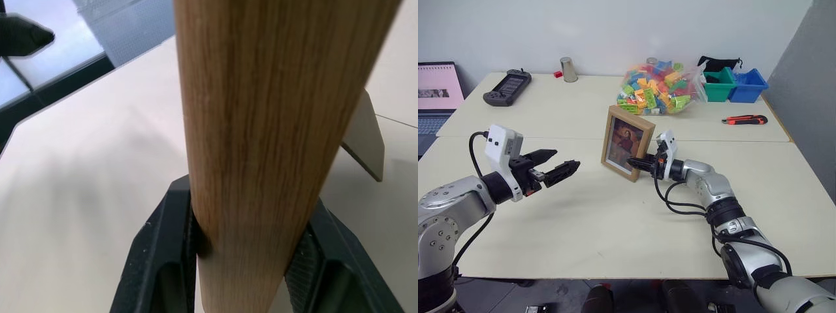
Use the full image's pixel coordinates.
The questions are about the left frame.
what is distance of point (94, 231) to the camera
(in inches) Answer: 8in
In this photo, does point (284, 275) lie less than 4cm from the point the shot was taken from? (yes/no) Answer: no
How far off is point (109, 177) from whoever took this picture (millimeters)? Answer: 270mm
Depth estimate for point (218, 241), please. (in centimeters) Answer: 6cm
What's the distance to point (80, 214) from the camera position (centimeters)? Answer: 24cm
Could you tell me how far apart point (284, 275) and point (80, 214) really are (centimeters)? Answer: 22cm
